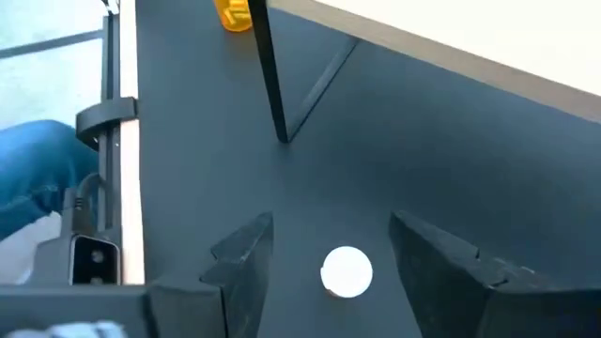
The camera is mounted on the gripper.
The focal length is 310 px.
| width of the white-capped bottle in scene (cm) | 2.8 |
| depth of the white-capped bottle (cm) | 16.3 |
